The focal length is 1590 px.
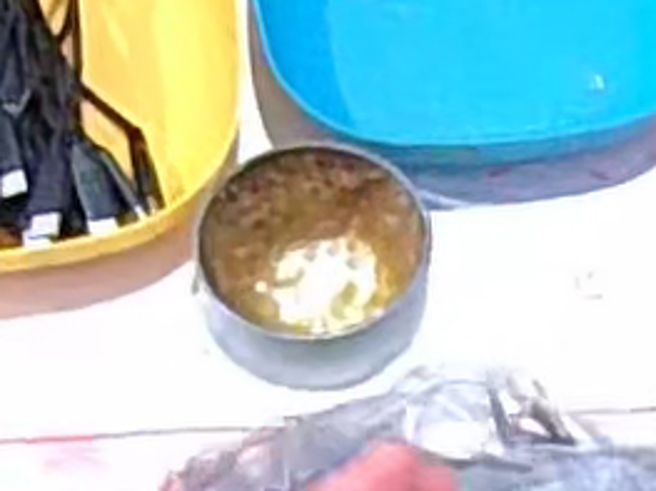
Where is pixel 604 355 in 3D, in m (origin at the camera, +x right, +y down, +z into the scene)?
(0.077, 0.031, 0.443)

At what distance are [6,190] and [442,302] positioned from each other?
12.2cm

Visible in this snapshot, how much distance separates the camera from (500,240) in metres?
0.461

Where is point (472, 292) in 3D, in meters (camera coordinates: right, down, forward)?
(0.041, 0.013, 0.451)

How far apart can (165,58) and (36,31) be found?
0.046 meters

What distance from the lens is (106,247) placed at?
449 millimetres

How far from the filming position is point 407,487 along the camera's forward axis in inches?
12.50

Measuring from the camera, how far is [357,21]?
501mm

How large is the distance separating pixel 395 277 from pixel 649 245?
7.6cm

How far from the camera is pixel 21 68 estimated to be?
0.462m

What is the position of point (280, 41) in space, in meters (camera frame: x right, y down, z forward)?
(-0.015, -0.064, 0.496)

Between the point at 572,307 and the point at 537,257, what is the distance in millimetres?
18

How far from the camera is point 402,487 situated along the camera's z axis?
0.316 meters

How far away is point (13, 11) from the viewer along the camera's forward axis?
1.541 ft

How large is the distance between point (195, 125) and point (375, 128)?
0.179 feet

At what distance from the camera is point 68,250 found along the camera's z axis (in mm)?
450

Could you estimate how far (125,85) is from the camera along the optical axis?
49.7 cm
